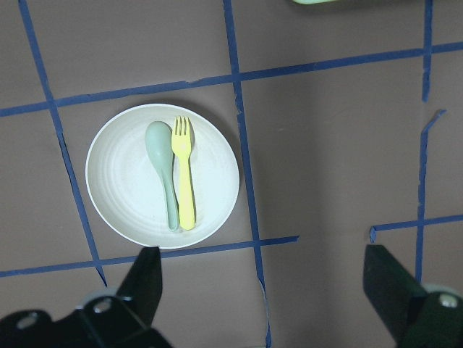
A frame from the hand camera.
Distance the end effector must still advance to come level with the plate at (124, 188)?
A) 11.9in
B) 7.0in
A
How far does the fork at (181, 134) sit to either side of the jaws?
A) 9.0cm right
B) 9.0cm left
B
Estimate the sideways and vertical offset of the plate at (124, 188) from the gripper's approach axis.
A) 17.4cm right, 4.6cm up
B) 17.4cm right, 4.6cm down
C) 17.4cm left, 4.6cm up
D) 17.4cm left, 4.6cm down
D
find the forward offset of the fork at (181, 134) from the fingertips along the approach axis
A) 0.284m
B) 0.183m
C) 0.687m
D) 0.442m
A
